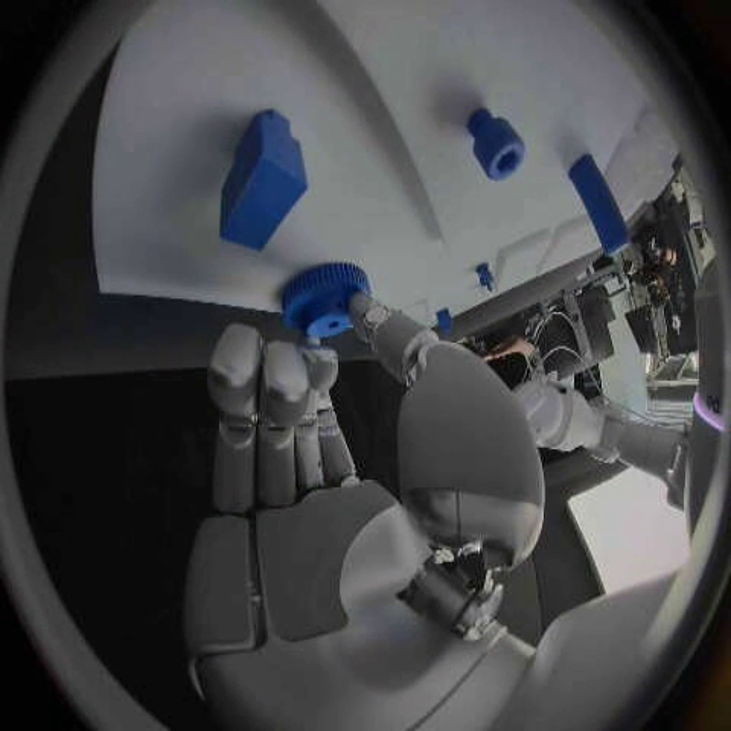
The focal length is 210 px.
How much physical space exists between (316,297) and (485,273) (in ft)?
0.497

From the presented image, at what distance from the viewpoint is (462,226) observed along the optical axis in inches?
3.39

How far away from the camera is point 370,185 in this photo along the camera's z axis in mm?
69

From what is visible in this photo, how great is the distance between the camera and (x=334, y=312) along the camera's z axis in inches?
4.55

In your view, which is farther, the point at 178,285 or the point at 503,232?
the point at 503,232

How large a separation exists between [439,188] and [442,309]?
0.705 ft

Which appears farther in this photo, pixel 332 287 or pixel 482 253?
pixel 482 253

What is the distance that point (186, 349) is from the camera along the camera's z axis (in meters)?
0.133

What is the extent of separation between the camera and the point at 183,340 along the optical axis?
0.391ft

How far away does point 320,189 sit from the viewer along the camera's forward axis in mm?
65

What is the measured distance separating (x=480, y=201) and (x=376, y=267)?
2.79 inches

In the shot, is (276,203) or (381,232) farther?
(381,232)

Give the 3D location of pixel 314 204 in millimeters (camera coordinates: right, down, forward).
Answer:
(-18, -50, 70)

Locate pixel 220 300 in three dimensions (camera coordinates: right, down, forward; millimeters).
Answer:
(-80, -29, 100)

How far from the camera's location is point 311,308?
118mm

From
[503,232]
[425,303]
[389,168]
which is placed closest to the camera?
[389,168]

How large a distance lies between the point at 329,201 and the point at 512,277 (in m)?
0.239

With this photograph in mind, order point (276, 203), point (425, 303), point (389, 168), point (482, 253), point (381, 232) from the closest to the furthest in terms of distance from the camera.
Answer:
1. point (276, 203)
2. point (389, 168)
3. point (381, 232)
4. point (482, 253)
5. point (425, 303)

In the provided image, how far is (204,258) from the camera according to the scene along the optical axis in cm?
7.0

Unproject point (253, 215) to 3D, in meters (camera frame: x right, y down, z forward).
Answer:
(-0.023, -0.026, 0.037)

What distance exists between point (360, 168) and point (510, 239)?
144 millimetres

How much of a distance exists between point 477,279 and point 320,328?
0.572ft

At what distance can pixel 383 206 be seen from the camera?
0.081 metres
